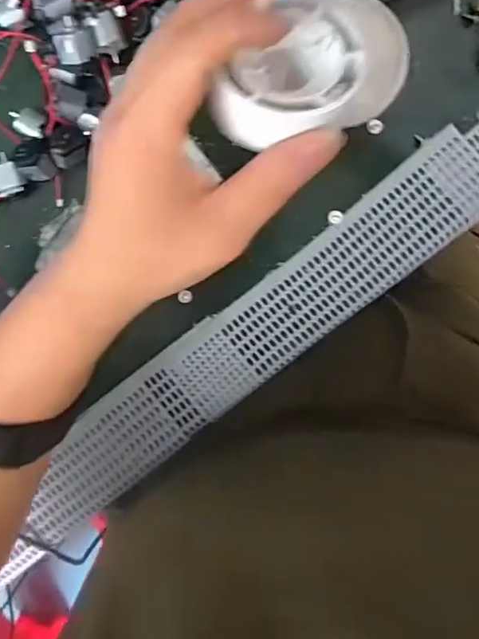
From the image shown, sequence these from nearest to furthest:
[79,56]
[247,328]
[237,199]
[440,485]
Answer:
[237,199] < [79,56] < [440,485] < [247,328]

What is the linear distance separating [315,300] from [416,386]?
82 millimetres

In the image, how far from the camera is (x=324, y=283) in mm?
325

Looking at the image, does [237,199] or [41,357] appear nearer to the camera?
[237,199]

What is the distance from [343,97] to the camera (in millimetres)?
165

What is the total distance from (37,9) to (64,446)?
0.859 ft

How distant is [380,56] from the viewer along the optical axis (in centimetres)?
23.3

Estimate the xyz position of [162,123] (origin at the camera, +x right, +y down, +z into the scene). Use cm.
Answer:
(-2.5, -6.4, 15.6)

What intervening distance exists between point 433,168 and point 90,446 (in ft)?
0.888

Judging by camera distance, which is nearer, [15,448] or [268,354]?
[15,448]

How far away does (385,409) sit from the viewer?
1.101ft

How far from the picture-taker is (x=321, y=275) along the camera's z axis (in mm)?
324

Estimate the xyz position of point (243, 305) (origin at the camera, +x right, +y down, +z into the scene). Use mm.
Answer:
(1, -11, 325)

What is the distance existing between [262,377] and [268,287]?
5.6 cm

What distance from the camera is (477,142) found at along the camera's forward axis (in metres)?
0.309

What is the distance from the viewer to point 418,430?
1.086ft

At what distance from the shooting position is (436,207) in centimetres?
31.7

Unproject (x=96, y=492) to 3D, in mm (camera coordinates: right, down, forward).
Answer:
(-93, 106, 346)

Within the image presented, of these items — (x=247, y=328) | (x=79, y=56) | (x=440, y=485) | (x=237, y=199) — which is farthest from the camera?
(x=247, y=328)

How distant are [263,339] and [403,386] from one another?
0.090m

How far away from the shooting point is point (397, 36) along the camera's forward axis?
0.231 meters

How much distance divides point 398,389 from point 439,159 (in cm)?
14.1

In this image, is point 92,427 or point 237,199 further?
point 92,427
